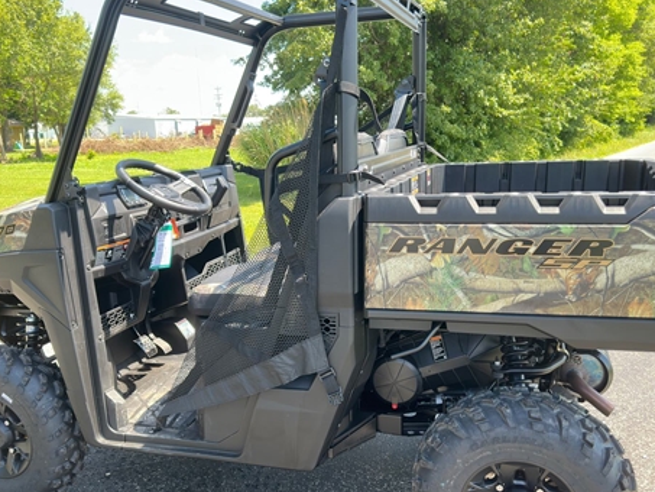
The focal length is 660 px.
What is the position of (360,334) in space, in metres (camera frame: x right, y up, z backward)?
(0.13, -0.34, -2.54)

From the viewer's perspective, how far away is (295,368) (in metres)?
2.53

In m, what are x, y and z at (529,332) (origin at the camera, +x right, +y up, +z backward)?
(0.73, -0.31, -2.36)

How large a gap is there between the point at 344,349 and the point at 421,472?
558 mm

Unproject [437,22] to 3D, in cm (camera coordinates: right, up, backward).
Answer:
(232, 471, -1430)

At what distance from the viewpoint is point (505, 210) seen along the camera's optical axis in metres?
2.28

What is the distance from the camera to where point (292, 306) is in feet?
8.26

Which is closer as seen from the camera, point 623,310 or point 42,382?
point 623,310

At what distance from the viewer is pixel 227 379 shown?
105 inches

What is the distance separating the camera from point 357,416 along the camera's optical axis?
2.99 m

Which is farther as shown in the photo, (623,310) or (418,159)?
(418,159)

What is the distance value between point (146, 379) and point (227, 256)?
41.3 inches

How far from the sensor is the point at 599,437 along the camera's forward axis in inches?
92.4

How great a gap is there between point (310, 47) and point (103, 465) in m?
10.5

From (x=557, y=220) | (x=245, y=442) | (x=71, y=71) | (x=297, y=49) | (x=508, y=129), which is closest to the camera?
(x=557, y=220)

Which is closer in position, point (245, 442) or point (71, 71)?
point (245, 442)

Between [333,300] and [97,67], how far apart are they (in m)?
1.30

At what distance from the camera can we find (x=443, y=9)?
1335 centimetres

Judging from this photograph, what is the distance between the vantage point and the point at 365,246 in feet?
8.07

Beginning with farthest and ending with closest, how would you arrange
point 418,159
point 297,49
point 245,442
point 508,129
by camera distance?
point 508,129 → point 297,49 → point 418,159 → point 245,442

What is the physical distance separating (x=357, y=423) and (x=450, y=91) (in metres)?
12.5

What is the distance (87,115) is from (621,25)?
91.2ft

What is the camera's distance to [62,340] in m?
2.82
